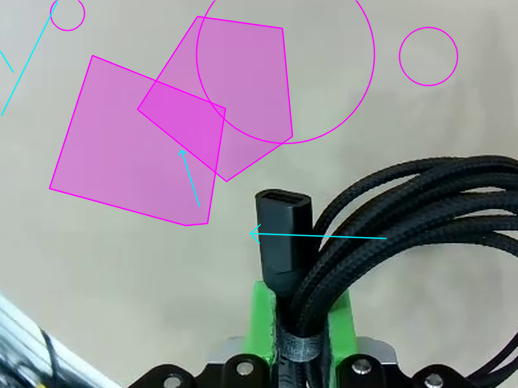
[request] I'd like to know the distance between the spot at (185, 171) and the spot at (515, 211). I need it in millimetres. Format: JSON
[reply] {"result_mm": 153}
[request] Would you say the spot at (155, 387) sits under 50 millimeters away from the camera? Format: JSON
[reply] {"result": false}
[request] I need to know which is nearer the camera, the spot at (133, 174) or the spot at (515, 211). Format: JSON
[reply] {"result": "spot at (515, 211)"}
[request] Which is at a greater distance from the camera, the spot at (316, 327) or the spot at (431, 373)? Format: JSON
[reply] {"result": "spot at (316, 327)"}
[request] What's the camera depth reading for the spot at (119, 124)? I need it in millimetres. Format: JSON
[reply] {"result_mm": 224}
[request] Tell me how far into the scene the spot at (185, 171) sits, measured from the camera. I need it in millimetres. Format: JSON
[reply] {"result_mm": 224}
